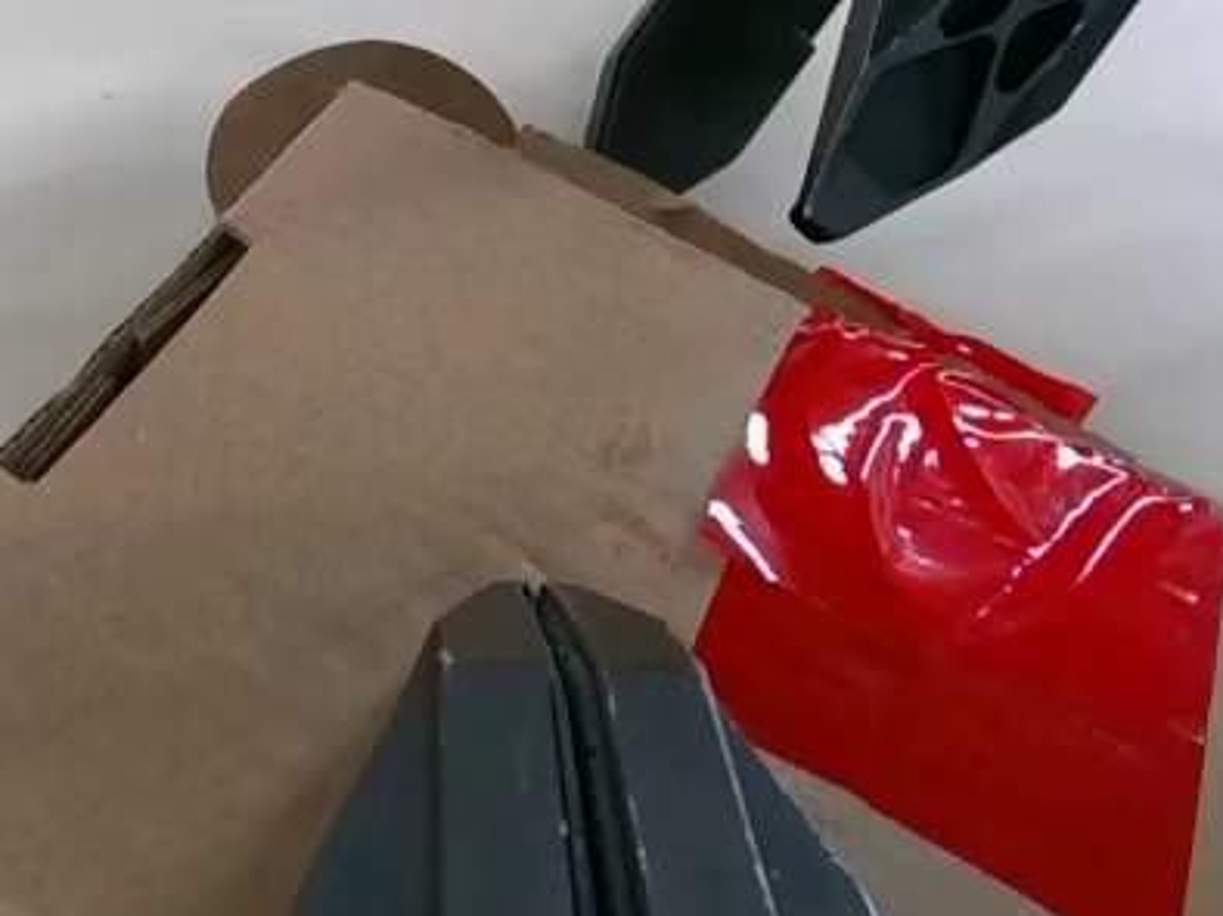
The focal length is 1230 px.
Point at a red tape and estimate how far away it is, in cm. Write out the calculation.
Pixel: (960, 622)
Edge pixels: (725, 468), (1203, 745)
Size in pixels = sqrt((1203 - 725)**2 + (745 - 468)**2) = 552 px
Real size ~ 4.8 cm
Depth = focal length * real size / size in pixels = 1230 * 4.8 / 552 = 10.7 cm
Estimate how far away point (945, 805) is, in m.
0.102
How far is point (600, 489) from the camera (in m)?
0.110
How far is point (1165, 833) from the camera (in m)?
0.102
